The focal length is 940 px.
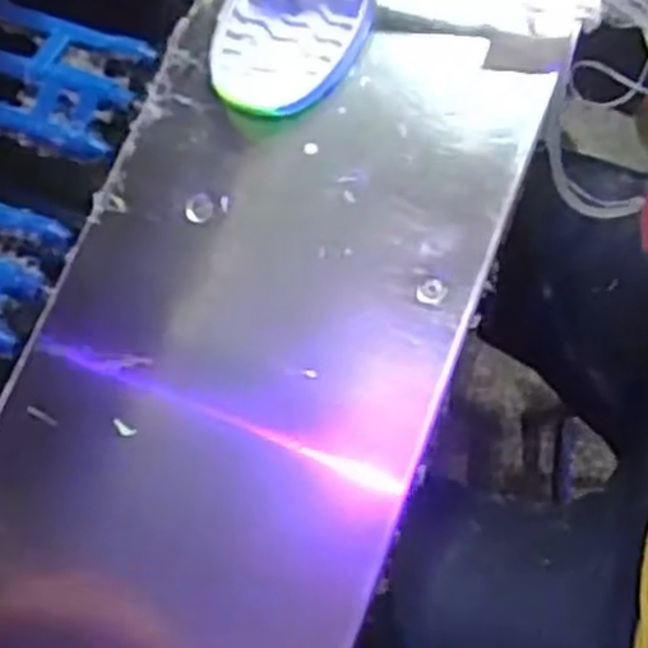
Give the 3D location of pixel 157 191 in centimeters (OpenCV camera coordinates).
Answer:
(-10.2, -8.2, 58.4)

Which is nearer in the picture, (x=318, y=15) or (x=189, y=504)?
(x=318, y=15)

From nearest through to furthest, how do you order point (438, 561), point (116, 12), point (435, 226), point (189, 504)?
point (435, 226), point (438, 561), point (116, 12), point (189, 504)

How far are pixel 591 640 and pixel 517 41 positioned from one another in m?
0.374

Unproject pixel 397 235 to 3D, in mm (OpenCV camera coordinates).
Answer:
(44, -53, 559)

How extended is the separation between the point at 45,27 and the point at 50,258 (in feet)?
0.561

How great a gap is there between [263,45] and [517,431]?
73.5 centimetres

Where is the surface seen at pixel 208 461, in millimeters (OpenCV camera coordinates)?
(-98, 117, 818)

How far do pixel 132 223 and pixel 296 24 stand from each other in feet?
0.536

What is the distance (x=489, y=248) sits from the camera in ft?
1.813

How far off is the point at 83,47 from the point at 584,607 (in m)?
0.495

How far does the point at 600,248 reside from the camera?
690mm

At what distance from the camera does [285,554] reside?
795mm

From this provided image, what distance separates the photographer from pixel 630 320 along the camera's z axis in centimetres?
64.9

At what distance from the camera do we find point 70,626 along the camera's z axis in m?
0.671

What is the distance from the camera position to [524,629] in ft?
1.906

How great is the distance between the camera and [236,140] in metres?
0.584

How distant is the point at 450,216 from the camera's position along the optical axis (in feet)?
1.835

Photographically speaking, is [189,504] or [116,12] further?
[189,504]

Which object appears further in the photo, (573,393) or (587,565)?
(573,393)

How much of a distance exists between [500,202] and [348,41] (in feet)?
0.460

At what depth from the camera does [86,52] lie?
65.4cm

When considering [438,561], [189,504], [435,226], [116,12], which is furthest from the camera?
[189,504]
